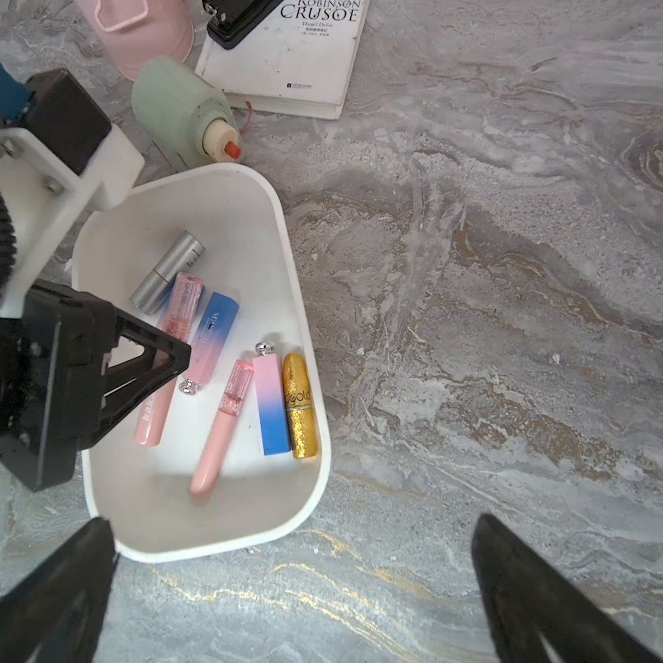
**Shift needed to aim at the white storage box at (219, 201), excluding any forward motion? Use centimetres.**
left: 6.8 centimeters and up: 3.7 centimeters

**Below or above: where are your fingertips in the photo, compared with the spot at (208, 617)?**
above

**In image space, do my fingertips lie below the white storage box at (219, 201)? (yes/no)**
yes

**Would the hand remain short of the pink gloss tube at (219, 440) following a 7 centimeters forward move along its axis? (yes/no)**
yes

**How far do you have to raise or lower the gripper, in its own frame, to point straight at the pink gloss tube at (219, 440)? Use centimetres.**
down: 11.4 centimeters

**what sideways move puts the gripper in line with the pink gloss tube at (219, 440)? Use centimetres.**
left: 6.3 centimeters

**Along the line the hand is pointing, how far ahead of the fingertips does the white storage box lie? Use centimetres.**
25.8 centimeters

